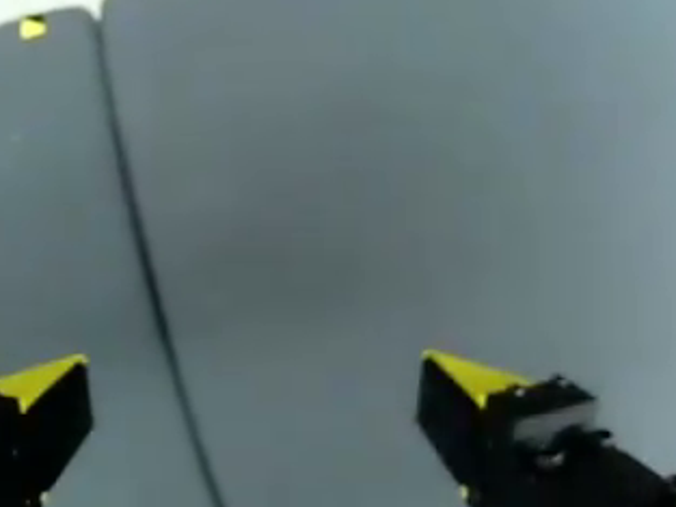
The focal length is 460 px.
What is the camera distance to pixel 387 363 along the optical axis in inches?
10.59

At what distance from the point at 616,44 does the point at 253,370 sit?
365 millimetres

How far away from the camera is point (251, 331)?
25.3 cm

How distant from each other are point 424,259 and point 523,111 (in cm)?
12.2

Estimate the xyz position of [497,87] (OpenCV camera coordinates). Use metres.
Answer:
(0.109, -0.104, 0.276)

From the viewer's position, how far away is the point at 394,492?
276 millimetres

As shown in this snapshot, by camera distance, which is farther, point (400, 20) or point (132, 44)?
point (400, 20)

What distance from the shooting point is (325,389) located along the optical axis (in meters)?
0.26

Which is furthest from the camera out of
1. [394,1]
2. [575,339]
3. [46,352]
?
[575,339]

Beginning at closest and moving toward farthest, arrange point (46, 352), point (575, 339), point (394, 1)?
point (46, 352) < point (394, 1) < point (575, 339)

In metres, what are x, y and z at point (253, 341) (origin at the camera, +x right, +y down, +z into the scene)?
(-0.046, 0.051, 0.253)

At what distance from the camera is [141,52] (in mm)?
231

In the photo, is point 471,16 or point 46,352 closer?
point 46,352

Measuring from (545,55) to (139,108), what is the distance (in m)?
0.28

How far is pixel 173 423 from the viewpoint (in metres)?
0.25

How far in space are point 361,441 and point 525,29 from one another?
29.4cm

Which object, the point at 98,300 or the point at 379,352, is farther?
the point at 379,352

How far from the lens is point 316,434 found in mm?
263

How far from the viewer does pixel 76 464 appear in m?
0.23

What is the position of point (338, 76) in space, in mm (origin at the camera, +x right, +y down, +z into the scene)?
(2, -103, 255)

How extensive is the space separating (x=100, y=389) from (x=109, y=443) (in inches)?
1.45

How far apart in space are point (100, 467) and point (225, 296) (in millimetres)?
141

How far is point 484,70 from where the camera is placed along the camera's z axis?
0.27m
